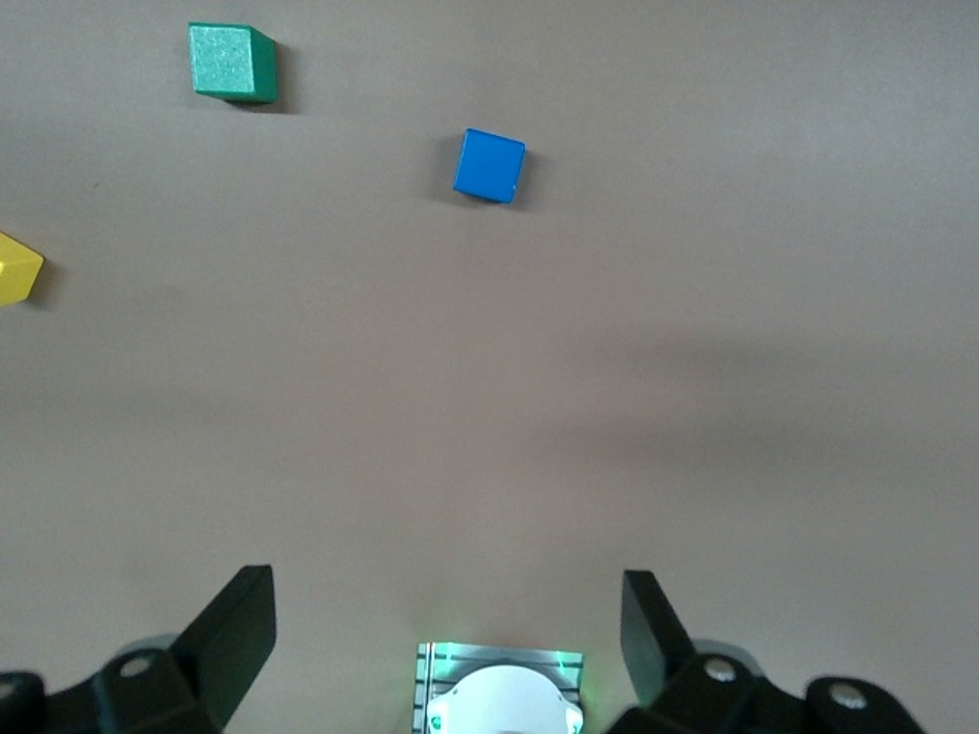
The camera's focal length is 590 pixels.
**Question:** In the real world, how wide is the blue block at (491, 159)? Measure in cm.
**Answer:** 5.0 centimeters.

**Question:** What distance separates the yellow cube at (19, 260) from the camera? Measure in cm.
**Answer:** 52.1 centimeters.

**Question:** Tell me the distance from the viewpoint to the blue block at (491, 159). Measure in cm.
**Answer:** 47.9 centimeters.

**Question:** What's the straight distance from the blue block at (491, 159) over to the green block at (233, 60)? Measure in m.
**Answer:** 0.214 meters.

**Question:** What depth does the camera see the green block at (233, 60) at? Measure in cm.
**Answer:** 45.6 centimeters.

